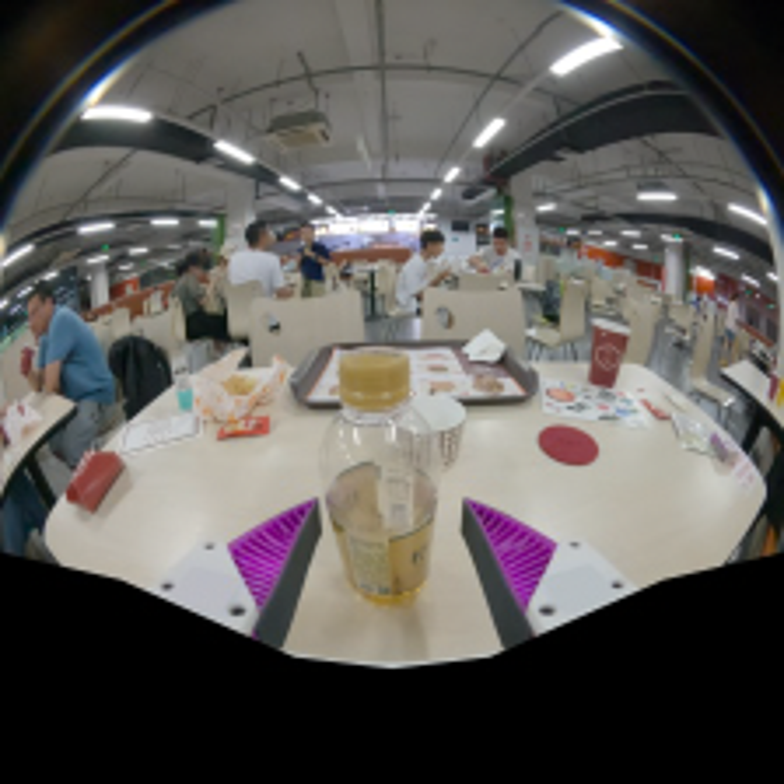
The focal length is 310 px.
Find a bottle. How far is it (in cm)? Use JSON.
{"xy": [379, 460], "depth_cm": 12.2}
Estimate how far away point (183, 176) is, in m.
3.480
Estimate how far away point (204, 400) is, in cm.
40.0
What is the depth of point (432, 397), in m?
0.365
